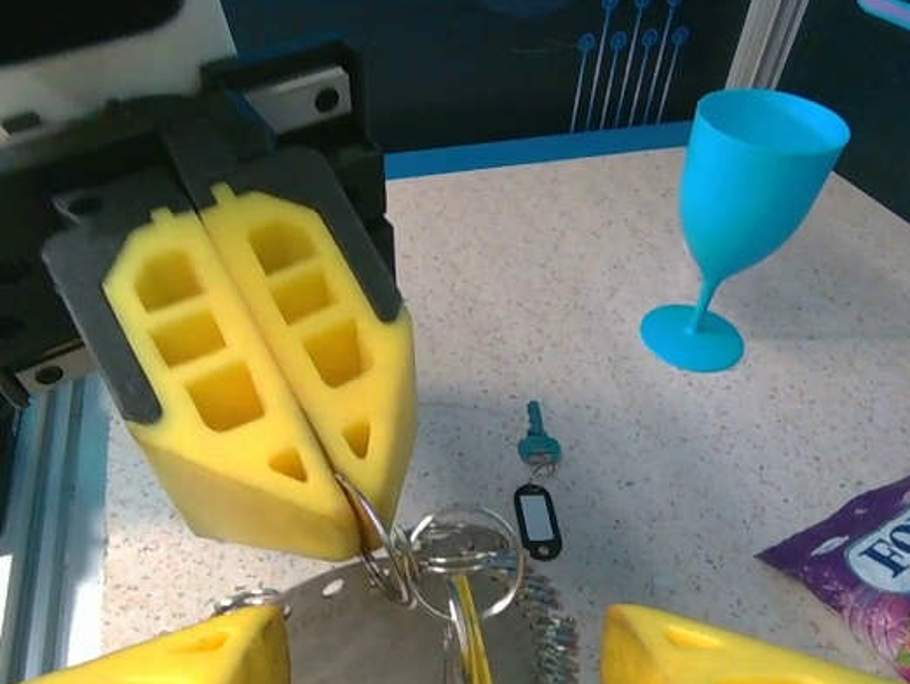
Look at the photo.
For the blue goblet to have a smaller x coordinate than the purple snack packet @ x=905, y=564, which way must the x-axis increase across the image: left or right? Right.
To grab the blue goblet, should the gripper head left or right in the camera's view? Right.
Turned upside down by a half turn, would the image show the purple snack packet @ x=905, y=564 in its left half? Yes.
